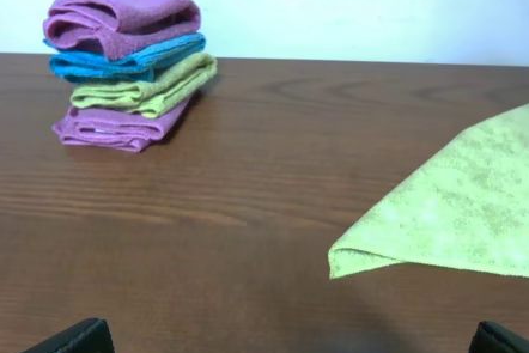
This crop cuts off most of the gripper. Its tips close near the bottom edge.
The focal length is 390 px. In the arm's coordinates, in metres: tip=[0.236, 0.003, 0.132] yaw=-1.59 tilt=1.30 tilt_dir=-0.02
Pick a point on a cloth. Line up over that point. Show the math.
Cloth: pixel (110, 20)
Spot straight below the gripper: below the picture
Gap right in the picture ≈ -0.167 m
Gap up in the picture ≈ 0.335 m
Picture right, in the arm's axes = (cos(yaw), sin(yaw)) = (cos(-1.59), sin(-1.59)) = (-0.019, -1.000)
Picture up, in the arm's axes = (-sin(yaw), cos(yaw)) = (1.000, -0.019)
Move = gap right × picture right + gap up × picture up = -0.167 × (-0.019, -1.000) + 0.335 × (1.000, -0.019) = (0.338, 0.161) m
New position = tip + move = (0.236, 0.003) + (0.338, 0.161) = (0.574, 0.164) m
Distance to move = √(0.338² + 0.161²) = 0.374 m
Lined up already (within 0.02 m)? 0.374 ≥ 0.02, so no
